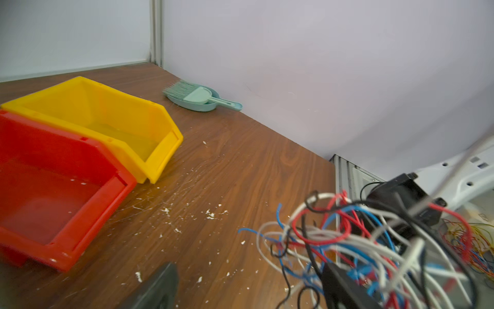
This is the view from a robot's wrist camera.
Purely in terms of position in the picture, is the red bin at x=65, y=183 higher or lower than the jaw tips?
higher
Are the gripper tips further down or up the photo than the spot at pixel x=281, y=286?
up
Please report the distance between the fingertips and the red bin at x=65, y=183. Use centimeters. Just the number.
30.3
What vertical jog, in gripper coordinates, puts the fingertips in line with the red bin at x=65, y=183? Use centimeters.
down 4.2
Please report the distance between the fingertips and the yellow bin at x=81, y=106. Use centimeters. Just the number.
38.1
